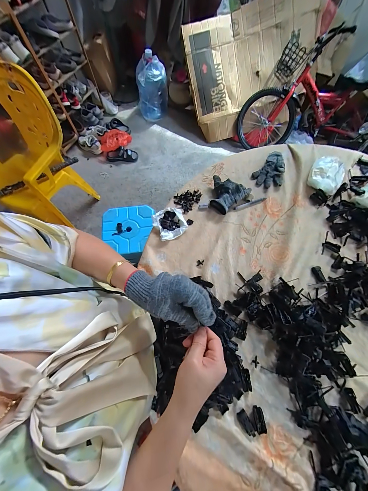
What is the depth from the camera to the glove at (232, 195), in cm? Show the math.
Edge pixels: (213, 178), (250, 194)
Actual size across the view ≈ 13.4 cm
Size in pixels = √((250 − 213)² + (194 − 178)²) = 40 px
Focal length ≈ 190 px
Distance = focal length × actual size / size in pixels = 190 × 13.4 / 40 = 63.6 cm
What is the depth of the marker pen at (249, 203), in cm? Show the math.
Edge pixels: (233, 210), (266, 198)
Actual size across the view ≈ 11.8 cm
Size in pixels = √((266 − 233)² + (210 − 198)²) = 35 px
Distance = focal length × actual size / size in pixels = 190 × 11.8 / 35 = 64.1 cm
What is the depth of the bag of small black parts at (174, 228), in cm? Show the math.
Edge pixels: (153, 226), (182, 212)
Actual size across the view ≈ 10.1 cm
Size in pixels = √((182 − 153)² + (226 − 212)²) = 32 px
Distance = focal length × actual size / size in pixels = 190 × 10.1 / 32 = 60.0 cm
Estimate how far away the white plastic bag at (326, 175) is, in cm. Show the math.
Edge pixels: (332, 156), (316, 189)
Actual size across the view ≈ 12.8 cm
Size in pixels = √((332 − 316)² + (189 − 156)²) = 37 px
Distance = focal length × actual size / size in pixels = 190 × 12.8 / 37 = 65.7 cm
